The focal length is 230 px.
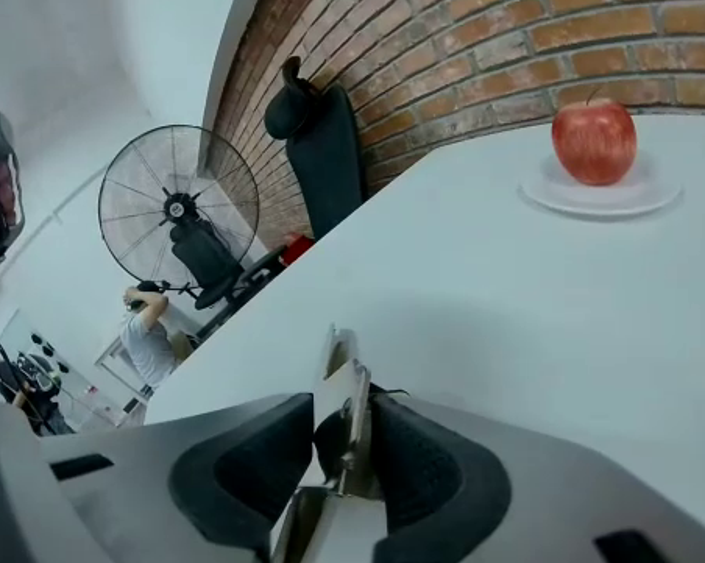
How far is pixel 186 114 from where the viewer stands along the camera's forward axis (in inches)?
47.37

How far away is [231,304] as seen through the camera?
2663 millimetres

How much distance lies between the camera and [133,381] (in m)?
2.40

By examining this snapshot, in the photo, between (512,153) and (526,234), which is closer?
(526,234)

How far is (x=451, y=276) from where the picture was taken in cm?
18.0

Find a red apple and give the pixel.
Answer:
[595,141]

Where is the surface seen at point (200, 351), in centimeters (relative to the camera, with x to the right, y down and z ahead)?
(-23.2, 10.8, 31.2)

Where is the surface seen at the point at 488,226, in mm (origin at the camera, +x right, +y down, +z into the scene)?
(128, -51, 203)

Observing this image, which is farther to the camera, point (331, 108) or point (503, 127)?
point (331, 108)

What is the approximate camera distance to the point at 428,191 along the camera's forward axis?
0.35m

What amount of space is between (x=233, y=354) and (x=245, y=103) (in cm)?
129.7

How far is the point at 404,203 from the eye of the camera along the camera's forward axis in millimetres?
359

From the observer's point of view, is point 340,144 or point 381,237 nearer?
point 381,237

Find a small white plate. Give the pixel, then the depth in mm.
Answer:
(545, 197), 182 mm

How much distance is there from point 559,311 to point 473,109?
1.800 feet

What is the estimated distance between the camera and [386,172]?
76.3 cm

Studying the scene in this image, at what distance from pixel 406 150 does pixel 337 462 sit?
2.455 ft

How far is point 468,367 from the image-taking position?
11.8cm

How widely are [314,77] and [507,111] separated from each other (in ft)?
2.00
